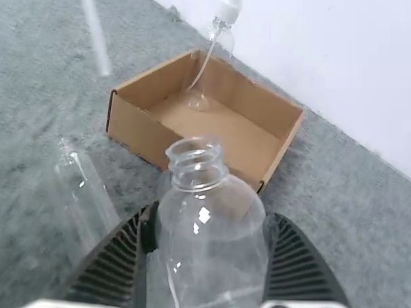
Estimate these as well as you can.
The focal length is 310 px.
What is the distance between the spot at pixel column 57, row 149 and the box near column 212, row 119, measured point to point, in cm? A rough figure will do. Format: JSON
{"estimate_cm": 17}
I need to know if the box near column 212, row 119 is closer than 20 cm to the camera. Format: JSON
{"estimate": false}
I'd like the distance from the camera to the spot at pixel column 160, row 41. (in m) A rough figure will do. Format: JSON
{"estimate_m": 0.46}
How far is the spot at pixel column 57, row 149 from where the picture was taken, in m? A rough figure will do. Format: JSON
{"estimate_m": 0.26}
